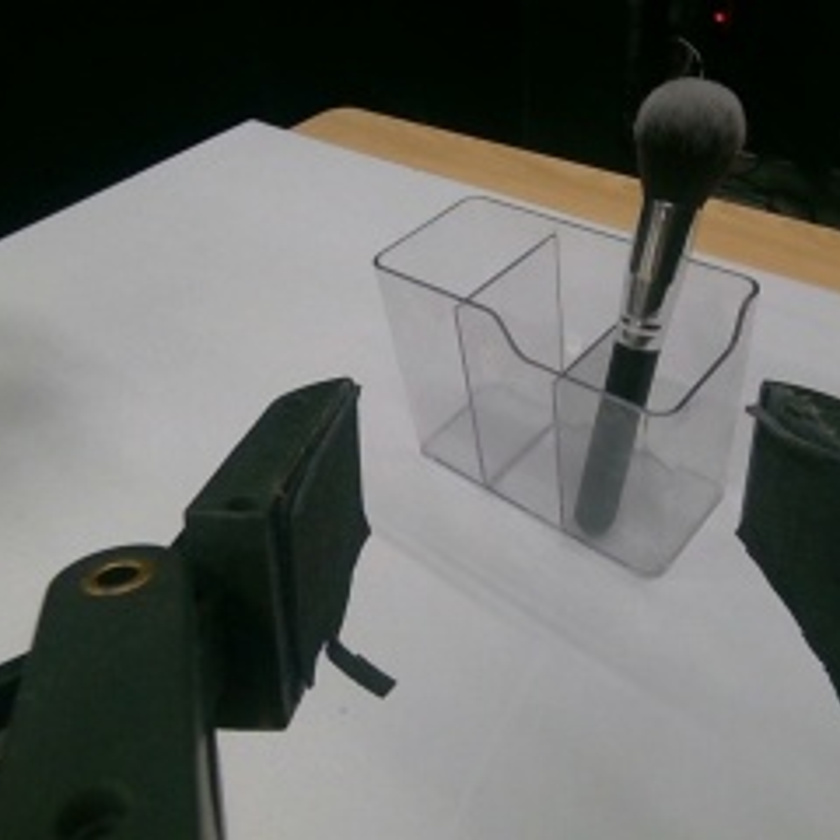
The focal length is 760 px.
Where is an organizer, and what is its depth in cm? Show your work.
Location: (505, 278)
Edges: (393, 332), (734, 437)
Span in the image = √((734 − 393)² + (437 − 332)²) = 357 px
Actual span ≈ 13.6 cm
Distance = focal length × actual span ÷ span in the image = 760 × 13.6 ÷ 357 = 29.0 cm
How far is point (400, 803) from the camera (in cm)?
23.8
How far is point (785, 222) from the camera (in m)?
0.505
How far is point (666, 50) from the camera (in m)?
1.803
